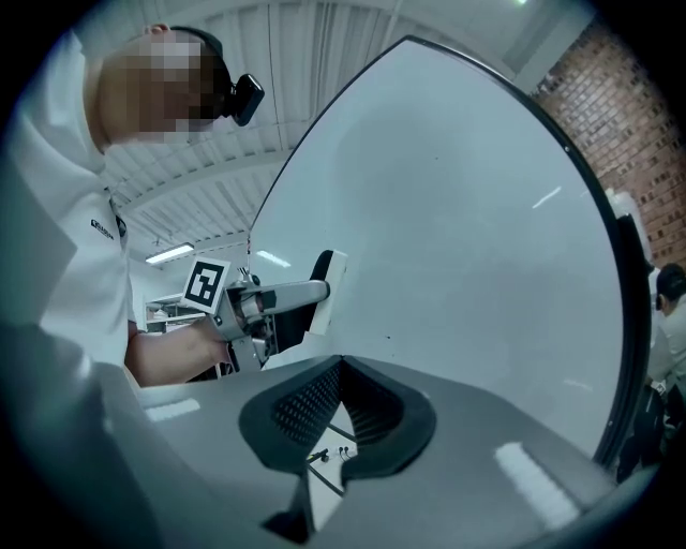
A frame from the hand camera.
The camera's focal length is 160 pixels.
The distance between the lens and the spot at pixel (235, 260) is 3.46 m.
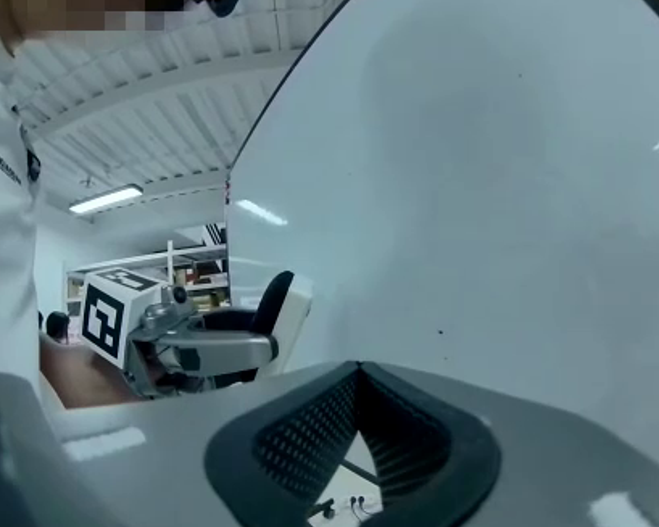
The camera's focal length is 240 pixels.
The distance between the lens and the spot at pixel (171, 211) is 3.70 m.
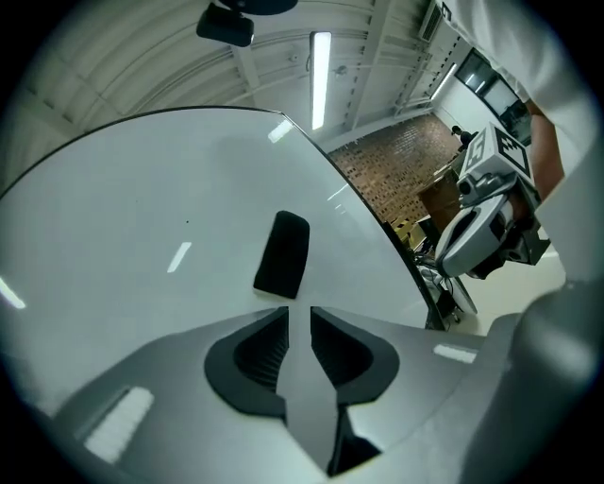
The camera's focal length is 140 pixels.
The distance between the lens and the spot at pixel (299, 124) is 1.91 m.
